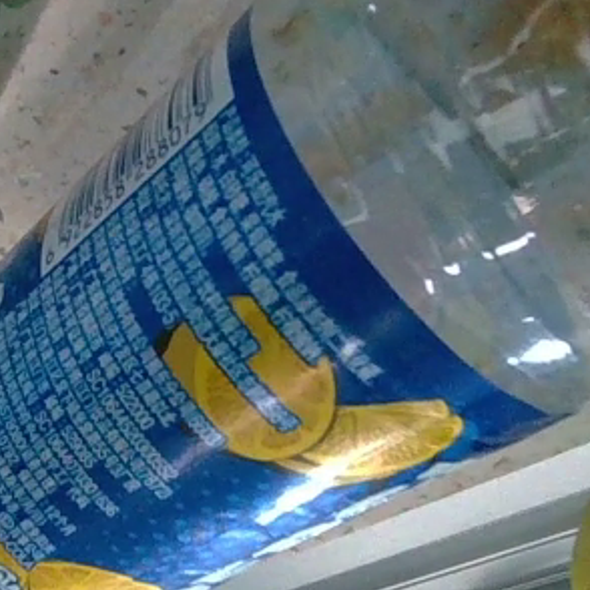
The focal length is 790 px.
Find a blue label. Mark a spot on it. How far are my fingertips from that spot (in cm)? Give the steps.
Where the fingertips would meet: pixel (211, 536), depth: about 9.3 cm
Blue label: pixel (185, 382), depth: about 7.8 cm
Forward = object depth - fingertip depth = 7.8 - 9.3 = -1.5 cm
Right of the fingertips: about -0.3 cm
Down from the fingertips: about -2.1 cm
Distance = sqrt(forward^2 + right^2 + down^2) = sqrt((-1.5)^2 + (-0.3)^2 + (-2.1)^2) = 2.6 cm
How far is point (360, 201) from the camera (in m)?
0.07
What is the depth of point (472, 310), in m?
0.07
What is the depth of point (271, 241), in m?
0.07
